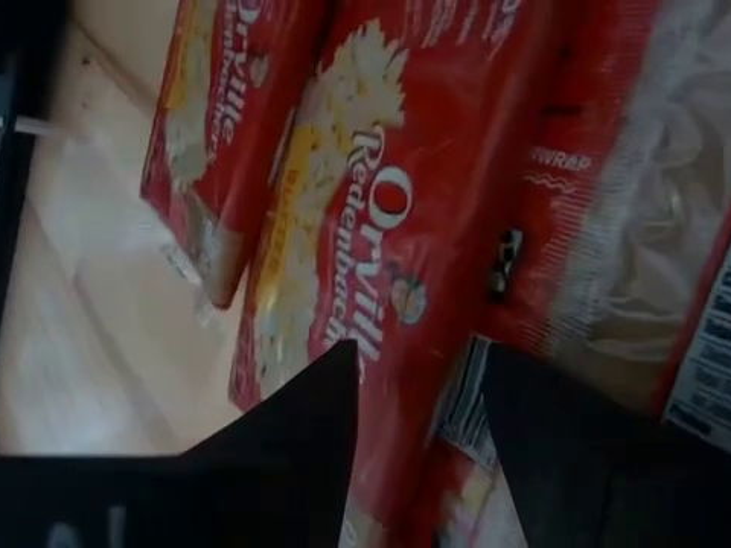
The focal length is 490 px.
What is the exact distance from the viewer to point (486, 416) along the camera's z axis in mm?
103

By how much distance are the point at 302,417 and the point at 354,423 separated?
26mm

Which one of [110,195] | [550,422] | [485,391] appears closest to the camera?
[550,422]

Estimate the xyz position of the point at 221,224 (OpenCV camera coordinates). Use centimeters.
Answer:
(-4.7, -1.6, 16.5)

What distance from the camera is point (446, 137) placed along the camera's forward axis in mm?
103

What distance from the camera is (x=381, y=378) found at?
0.376 feet

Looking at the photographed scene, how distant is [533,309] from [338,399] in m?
0.045

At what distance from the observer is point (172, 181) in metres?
0.191

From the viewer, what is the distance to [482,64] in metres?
0.097

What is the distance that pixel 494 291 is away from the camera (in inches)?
4.10

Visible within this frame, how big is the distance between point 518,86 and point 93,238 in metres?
0.257

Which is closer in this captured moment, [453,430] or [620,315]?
[620,315]

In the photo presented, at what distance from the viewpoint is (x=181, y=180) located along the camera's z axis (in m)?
0.186

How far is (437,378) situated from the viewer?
0.109 m

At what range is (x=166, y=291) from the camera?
0.219 meters

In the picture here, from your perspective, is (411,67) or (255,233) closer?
(411,67)

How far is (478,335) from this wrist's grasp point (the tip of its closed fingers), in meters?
0.012

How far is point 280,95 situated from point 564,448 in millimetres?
123

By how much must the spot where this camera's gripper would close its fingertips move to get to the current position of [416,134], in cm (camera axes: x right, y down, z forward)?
(-0.3, -5.1, 0.0)

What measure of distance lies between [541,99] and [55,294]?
1.086 feet

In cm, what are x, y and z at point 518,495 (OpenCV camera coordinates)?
(2.7, 3.9, 8.5)

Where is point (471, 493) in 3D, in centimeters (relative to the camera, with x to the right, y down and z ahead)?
(2.4, 5.0, 11.1)

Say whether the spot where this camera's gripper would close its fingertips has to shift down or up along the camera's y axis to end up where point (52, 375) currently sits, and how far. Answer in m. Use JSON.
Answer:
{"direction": "down", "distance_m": 0.047}

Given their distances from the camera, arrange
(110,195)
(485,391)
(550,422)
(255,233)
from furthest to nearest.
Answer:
(110,195) > (255,233) > (485,391) > (550,422)

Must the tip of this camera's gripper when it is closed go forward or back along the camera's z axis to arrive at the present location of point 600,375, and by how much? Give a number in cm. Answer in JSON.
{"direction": "back", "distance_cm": 2.1}

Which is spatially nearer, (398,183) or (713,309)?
(713,309)

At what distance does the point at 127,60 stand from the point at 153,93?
33mm
